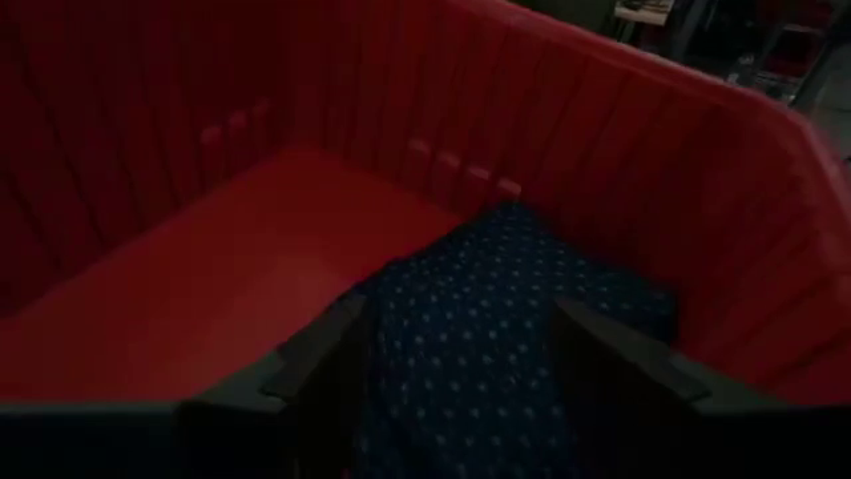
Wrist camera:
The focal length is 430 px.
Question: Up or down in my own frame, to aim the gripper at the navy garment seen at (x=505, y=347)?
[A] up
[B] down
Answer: B

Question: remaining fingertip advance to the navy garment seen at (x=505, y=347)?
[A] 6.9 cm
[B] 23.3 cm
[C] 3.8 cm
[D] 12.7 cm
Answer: D

